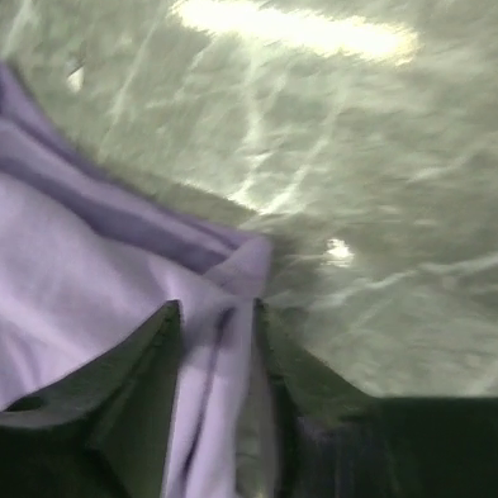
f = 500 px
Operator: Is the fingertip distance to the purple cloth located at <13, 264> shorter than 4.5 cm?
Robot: nope
